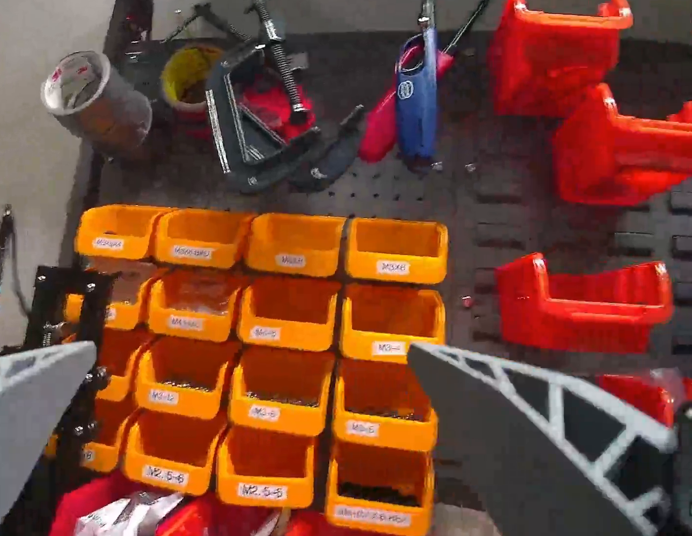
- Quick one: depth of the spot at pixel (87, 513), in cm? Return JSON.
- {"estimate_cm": 40.3}
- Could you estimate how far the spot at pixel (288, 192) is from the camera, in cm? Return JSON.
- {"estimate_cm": 56.7}
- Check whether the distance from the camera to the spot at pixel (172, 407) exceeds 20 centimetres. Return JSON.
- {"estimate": true}
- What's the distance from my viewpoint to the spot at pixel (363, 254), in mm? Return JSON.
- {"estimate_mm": 472}
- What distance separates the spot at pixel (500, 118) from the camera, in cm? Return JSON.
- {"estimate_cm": 56.3}
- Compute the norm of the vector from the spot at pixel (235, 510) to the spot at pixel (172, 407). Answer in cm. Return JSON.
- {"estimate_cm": 11.8}
